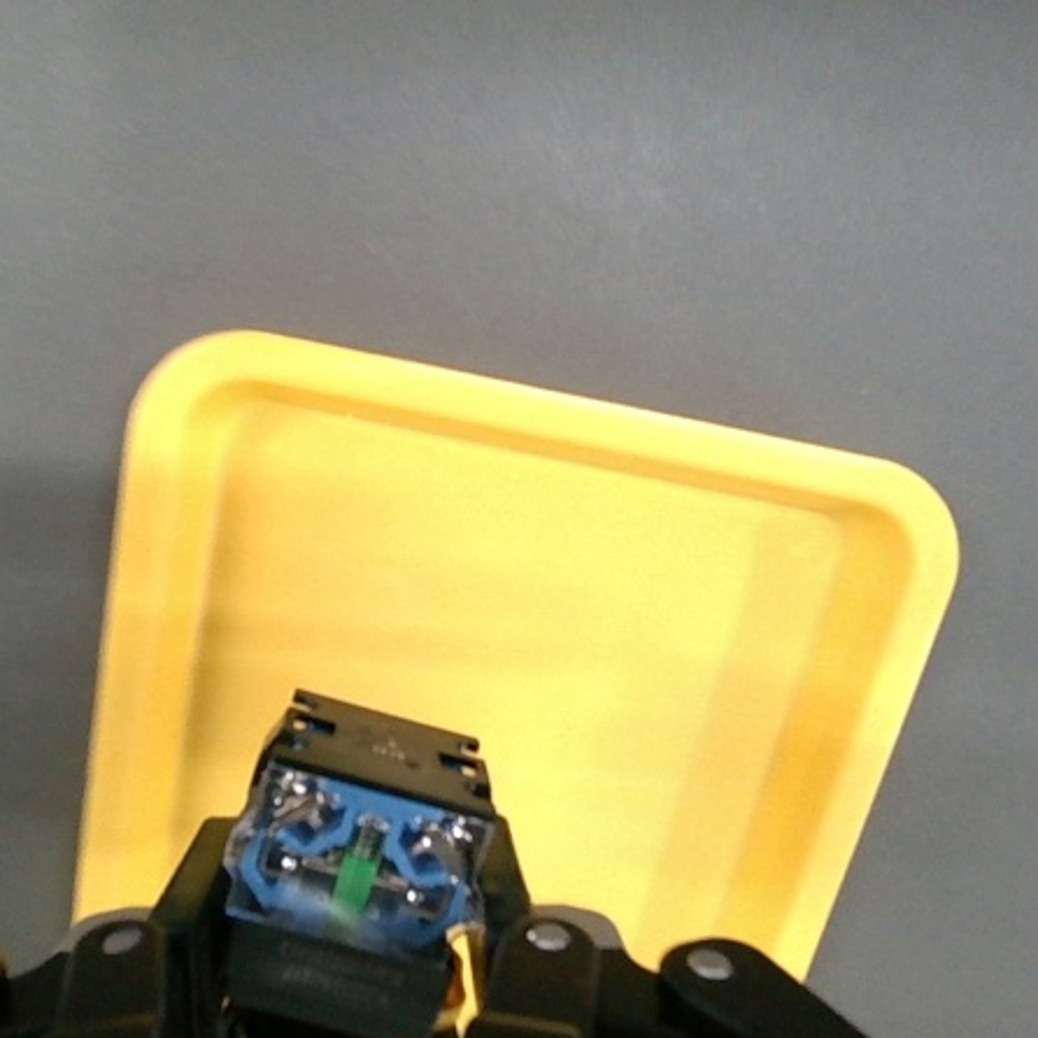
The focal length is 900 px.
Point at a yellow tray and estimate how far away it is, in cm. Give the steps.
Location: (676, 617)
Edge pixels: (107, 618), (906, 705)
Apparent size = √((906 - 107)² + (705 - 618)²) = 804 px
True size ≈ 26.7 cm
Distance from the camera = focal length × true size / apparent size = 900 × 26.7 / 804 = 29.9 cm
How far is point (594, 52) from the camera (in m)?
0.27
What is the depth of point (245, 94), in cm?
27.4
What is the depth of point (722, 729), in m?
0.33
